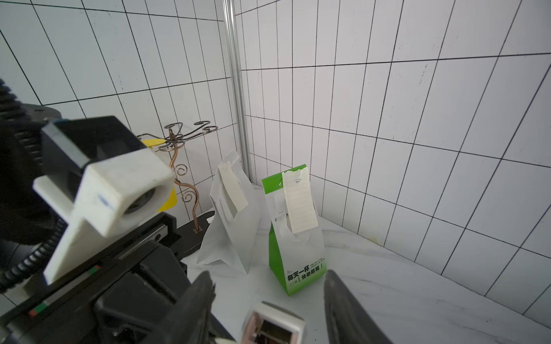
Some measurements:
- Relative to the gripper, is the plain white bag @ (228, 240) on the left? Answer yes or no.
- Yes
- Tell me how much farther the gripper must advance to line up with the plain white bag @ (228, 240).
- 12.2 inches in the pointing direction.
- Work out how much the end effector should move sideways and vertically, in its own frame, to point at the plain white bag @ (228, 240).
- Shift 4.1 inches to the left and 11.2 inches down.
